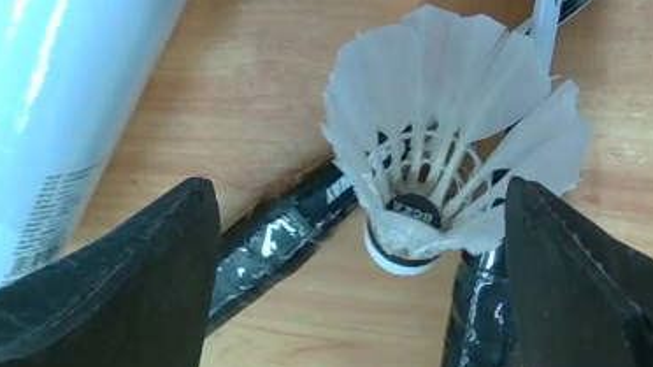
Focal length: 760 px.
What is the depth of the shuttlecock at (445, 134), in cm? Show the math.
Real size ≈ 6.2 cm
Endpoints: (344, 174), (573, 84)
Apparent size = √((573 − 344)² + (174 − 84)²) = 246 px
Depth = focal length × real size ÷ apparent size = 760 × 6.2 ÷ 246 = 19.2 cm
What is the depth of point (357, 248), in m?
0.256
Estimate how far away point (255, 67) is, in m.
0.241
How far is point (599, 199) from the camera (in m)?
0.232
